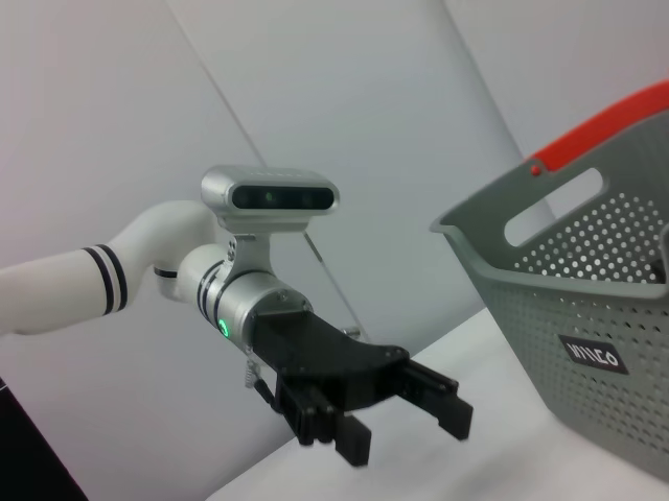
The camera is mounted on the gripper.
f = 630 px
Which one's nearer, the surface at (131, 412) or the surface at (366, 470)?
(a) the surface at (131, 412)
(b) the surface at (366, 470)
b

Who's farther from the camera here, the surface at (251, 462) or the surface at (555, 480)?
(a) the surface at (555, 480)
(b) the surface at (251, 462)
b

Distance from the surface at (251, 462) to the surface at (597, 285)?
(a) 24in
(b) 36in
a

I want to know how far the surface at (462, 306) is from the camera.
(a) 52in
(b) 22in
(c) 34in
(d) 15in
c

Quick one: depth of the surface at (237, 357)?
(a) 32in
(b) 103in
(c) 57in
a

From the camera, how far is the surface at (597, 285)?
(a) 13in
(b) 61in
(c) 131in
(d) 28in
a

